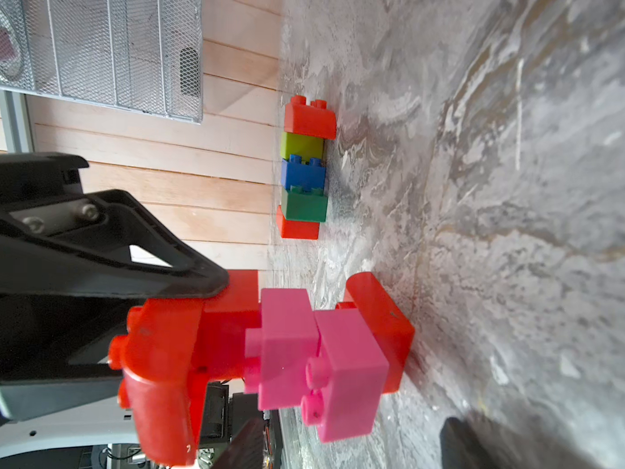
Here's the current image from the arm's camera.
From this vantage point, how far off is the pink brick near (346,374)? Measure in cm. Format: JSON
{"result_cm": 9.6}

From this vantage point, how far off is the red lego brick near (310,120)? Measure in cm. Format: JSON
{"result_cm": 21.8}

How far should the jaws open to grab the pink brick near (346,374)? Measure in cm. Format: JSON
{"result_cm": 2.6}

